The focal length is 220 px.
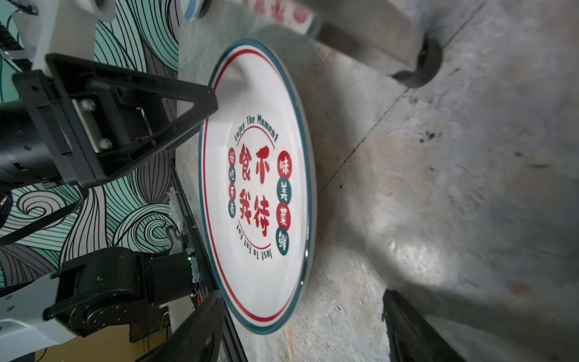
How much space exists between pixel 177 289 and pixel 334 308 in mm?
288

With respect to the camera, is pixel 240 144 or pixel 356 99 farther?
pixel 240 144

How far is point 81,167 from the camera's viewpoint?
129 mm

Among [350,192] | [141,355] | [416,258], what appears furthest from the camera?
[141,355]

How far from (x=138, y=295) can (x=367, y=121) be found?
0.34m

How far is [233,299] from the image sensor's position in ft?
0.66

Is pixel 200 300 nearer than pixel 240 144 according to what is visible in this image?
No

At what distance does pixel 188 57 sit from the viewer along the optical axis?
0.37 metres

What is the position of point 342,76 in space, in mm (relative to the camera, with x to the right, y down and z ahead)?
(27, -49, 107)

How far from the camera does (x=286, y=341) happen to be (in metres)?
0.17

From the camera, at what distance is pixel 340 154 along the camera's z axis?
11.1 centimetres

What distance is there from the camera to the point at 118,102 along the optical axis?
0.14 metres

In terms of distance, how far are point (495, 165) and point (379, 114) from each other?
4.4 cm

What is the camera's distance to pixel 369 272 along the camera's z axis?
0.10 metres

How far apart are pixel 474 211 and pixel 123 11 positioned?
1.925 ft

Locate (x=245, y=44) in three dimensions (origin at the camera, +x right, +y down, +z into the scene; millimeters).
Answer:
(-28, -84, 144)

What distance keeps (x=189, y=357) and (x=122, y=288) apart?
27.3cm

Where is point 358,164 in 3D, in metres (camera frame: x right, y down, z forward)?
(0.034, -0.008, 0.103)

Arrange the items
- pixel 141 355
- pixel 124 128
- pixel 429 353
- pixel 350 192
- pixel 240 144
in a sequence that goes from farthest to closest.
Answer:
pixel 141 355
pixel 240 144
pixel 124 128
pixel 350 192
pixel 429 353

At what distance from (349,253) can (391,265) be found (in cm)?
2.3

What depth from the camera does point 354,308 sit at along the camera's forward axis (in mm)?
111

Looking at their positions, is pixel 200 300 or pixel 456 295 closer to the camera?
pixel 456 295

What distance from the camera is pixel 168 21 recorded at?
0.45 metres
